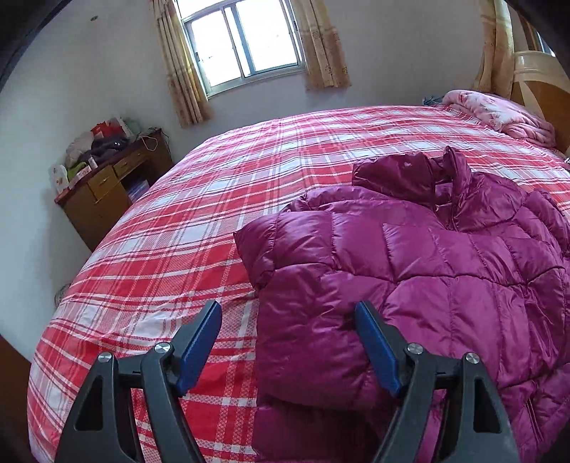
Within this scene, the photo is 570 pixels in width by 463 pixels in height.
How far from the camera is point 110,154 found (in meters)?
1.213

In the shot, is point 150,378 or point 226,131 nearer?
point 150,378

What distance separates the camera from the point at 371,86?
1.474 meters

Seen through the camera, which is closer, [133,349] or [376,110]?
[133,349]

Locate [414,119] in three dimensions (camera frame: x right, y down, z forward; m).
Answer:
(0.480, -0.473, 0.621)

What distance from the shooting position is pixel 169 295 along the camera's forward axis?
246mm

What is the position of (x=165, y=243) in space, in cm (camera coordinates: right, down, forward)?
(-20.8, -0.3, 33.6)

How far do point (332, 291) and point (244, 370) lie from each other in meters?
0.104

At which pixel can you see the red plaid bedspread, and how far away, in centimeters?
[200, 199], 42.9 centimeters

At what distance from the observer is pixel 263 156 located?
549 millimetres

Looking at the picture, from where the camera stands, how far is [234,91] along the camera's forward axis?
1.620m

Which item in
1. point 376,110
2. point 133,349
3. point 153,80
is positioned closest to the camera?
point 133,349

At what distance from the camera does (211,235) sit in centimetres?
32.1

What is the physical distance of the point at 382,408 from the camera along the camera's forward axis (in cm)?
7.8

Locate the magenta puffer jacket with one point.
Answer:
(427, 270)

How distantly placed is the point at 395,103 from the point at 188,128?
6.620 ft

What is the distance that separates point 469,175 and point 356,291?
0.854ft

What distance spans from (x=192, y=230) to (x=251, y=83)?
1898 mm

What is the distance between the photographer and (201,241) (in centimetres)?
31.6
